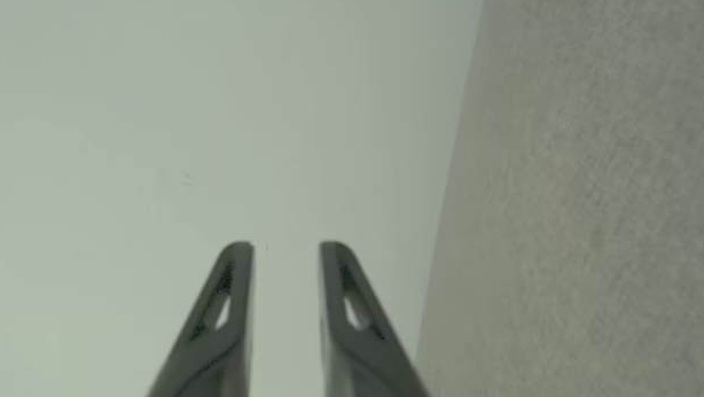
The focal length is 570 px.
The distance from the camera to the point at (364, 180) is 65.8 cm.
From the camera's viewpoint, the farther of the point at (86, 259) and the point at (14, 44) is the point at (86, 259).
Of the point at (146, 155) and the point at (487, 226), the one in front from the camera's view is the point at (487, 226).
Comparing the point at (151, 337) and the point at (589, 168), the smaller distance from the camera belongs to the point at (589, 168).
Going straight from the point at (364, 180) to the point at (86, 259) covers 36.1 cm.
Between the point at (151, 337) and the point at (146, 155), the distance is 28.8 cm.
